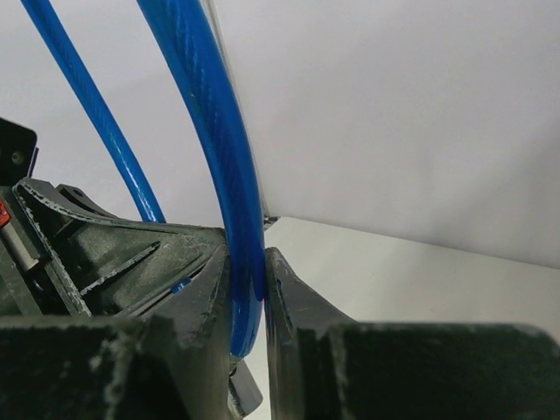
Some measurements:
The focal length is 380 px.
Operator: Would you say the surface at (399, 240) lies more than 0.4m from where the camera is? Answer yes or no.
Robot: yes
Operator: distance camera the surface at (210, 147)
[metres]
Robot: approx. 0.093m
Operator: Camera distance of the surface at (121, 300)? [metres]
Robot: approx. 0.197m
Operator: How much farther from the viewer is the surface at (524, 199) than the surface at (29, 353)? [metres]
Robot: approx. 0.632m
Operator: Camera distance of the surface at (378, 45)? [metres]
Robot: approx. 0.665m
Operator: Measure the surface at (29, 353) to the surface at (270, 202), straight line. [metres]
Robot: approx. 1.005m
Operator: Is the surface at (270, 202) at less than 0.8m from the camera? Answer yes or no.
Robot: no
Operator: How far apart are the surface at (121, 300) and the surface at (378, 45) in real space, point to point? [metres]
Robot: approx. 0.630m
